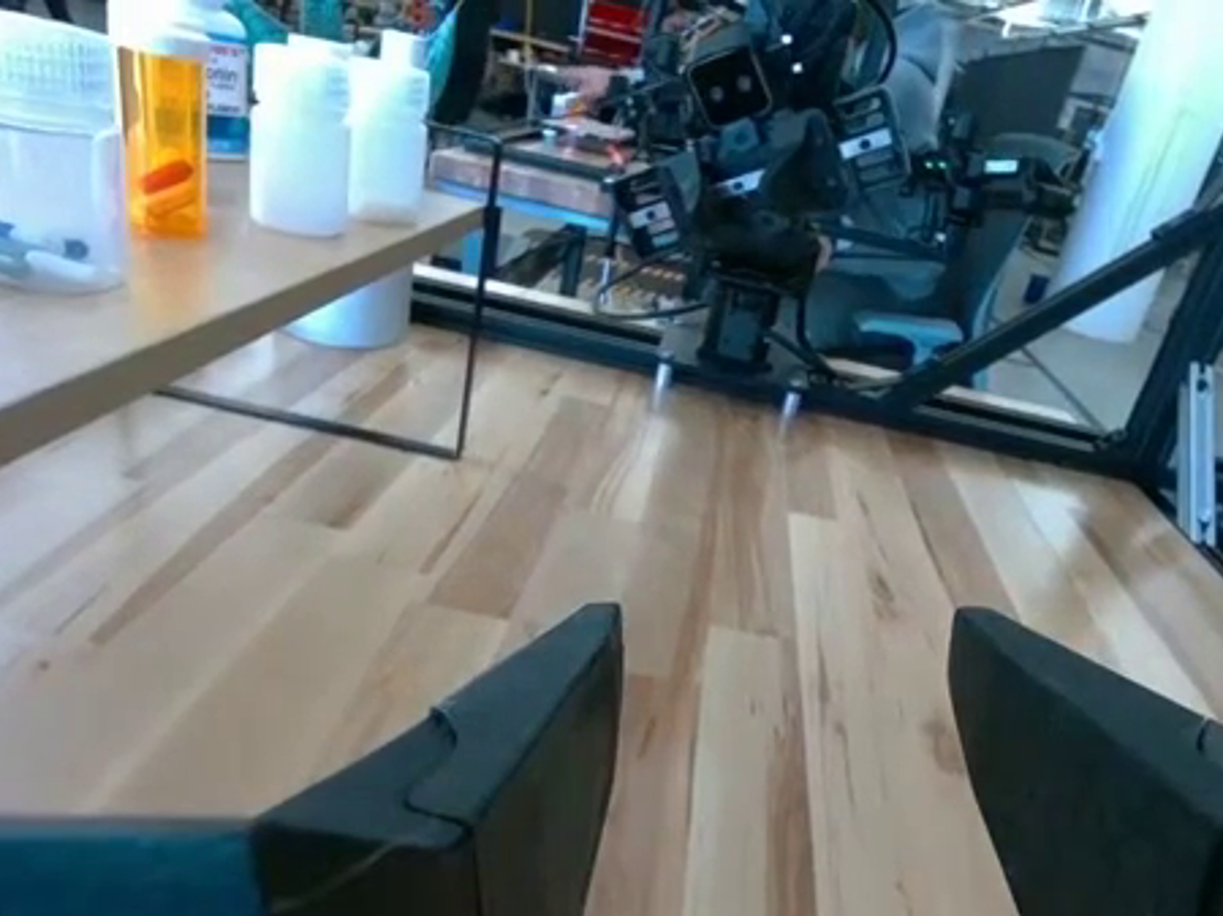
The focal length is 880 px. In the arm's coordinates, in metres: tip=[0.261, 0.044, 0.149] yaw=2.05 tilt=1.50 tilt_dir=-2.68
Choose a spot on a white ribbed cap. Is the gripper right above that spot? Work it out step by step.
White ribbed cap: pixel (25, 58)
Spot straight below the gripper: below the image
Offset right in the image: about -0.186 m
Offset up in the image: about 0.136 m
Image right, in the arm's axes = (cos(yaw), sin(yaw)) = (cos(2.05), sin(2.05)) = (-0.461, 0.887)
Image up, in the arm's axes = (-sin(yaw), cos(yaw)) = (-0.887, -0.461)
Move = offset right * image right + offset up * image up = -0.186 * (-0.461, 0.887) + 0.136 * (-0.887, -0.461) = (-0.035, -0.228) m
Goal = tip + move = (0.261, 0.044) + (-0.035, -0.228) = (0.226, -0.184) m
Distance to move = sqrt((-0.035)^2 + (-0.228)^2) = 0.231 m
Lined up (within 0.02 m)? 0.231 >= 0.02, so no
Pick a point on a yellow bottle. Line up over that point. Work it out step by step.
Yellow bottle: pixel (178, 131)
Spot straight below the gripper: below the image
Offset right in the image: about -0.196 m
Offset up in the image: about 0.215 m
Image right, in the arm's axes = (cos(yaw), sin(yaw)) = (cos(2.05), sin(2.05)) = (-0.461, 0.887)
Image up, in the arm's axes = (-sin(yaw), cos(yaw)) = (-0.887, -0.461)
Move = offset right * image right + offset up * image up = -0.196 * (-0.461, 0.887) + 0.215 * (-0.887, -0.461) = (-0.100, -0.273) m
Goal = tip + move = (0.261, 0.044) + (-0.100, -0.273) = (0.161, -0.229) m
Distance to move = sqrt((-0.100)^2 + (-0.273)^2) = 0.291 m
Lined up before moving (within 0.02 m)? 0.291 >= 0.02, so no
